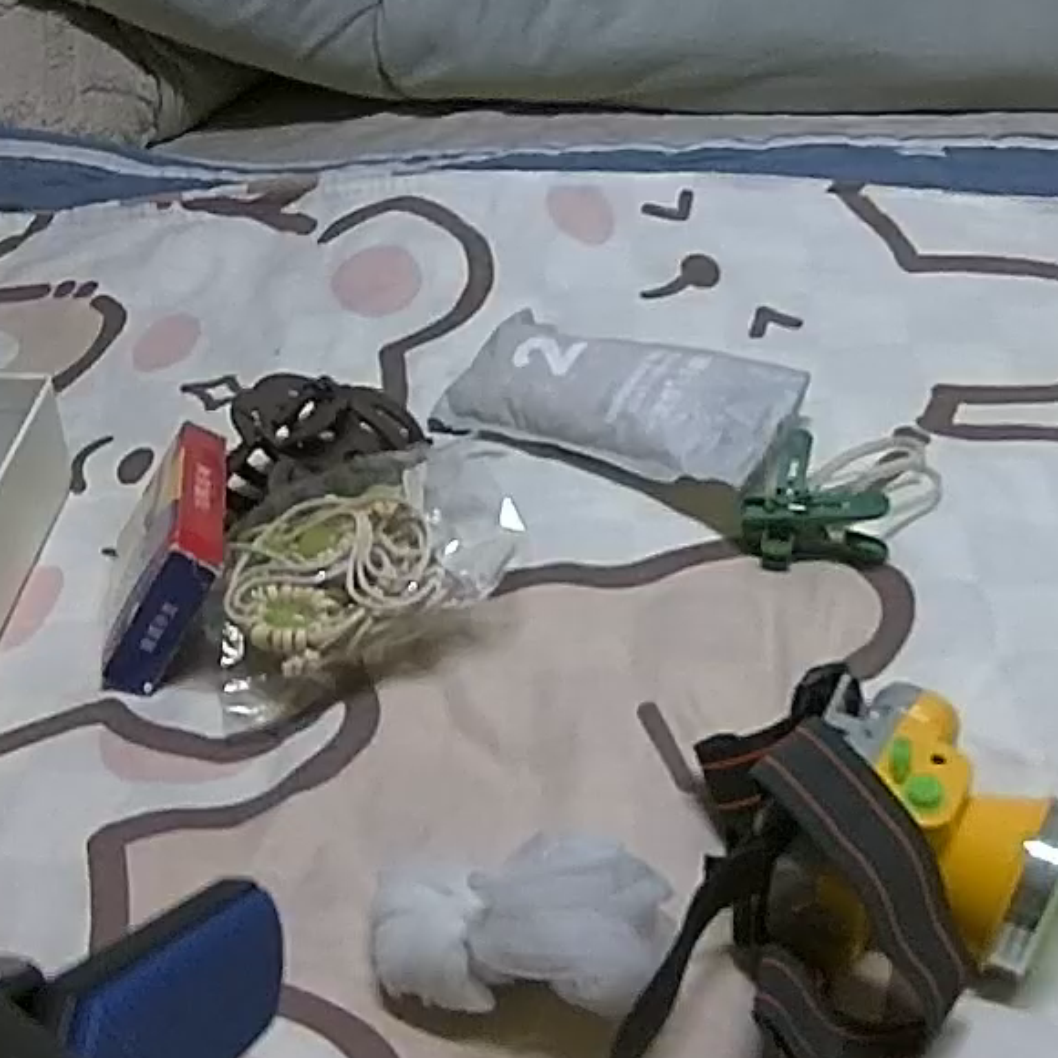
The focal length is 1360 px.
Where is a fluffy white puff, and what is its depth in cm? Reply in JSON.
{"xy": [568, 914], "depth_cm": 31.7}
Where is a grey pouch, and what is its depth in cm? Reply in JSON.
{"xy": [659, 413], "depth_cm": 50.4}
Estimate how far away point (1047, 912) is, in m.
0.331
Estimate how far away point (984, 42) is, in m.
0.775
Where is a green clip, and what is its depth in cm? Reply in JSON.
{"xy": [790, 518], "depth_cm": 46.9}
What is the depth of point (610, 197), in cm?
63.4
